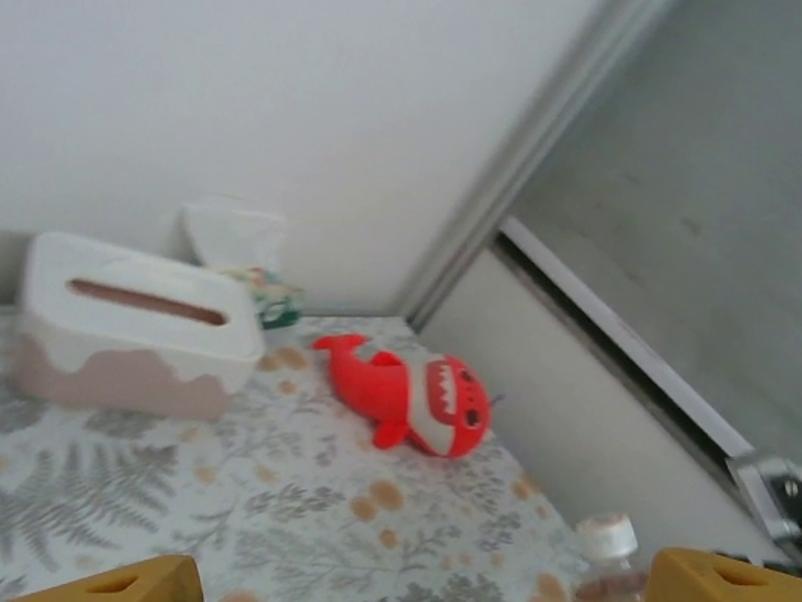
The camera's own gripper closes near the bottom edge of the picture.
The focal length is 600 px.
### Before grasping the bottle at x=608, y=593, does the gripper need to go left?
no

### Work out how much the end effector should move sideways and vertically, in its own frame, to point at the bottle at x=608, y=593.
10.0 cm right / 17.4 cm down

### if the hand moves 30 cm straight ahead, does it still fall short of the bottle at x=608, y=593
no

